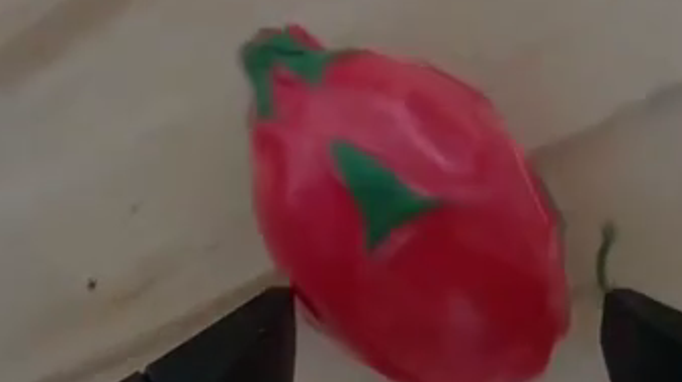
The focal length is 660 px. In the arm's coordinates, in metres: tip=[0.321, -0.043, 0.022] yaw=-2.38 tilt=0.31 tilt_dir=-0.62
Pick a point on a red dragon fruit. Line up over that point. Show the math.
Red dragon fruit: pixel (411, 237)
Spot straight below the gripper: (451, 324)
Error right in the picture ≈ -0.007 m
Error up in the picture ≈ 0.016 m
Picture right, in the arm's axes = (cos(yaw), sin(yaw)) = (cos(-2.38), sin(-2.38)) = (-0.724, -0.690)
Picture up, in the arm's axes = (-sin(yaw), cos(yaw)) = (0.690, -0.724)
Move = error right * picture right + error up * picture up = -0.007 * (-0.724, -0.690) + 0.016 * (0.690, -0.724) = (0.016, -0.007) m
Target = tip + move = (0.321, -0.043) + (0.016, -0.007) = (0.337, -0.050) m
Length of the move = sqrt(0.016^2 + (-0.007)^2) = 0.017 m
Lined up before moving (within 0.02 m)? 0.017 < 0.02, so yes
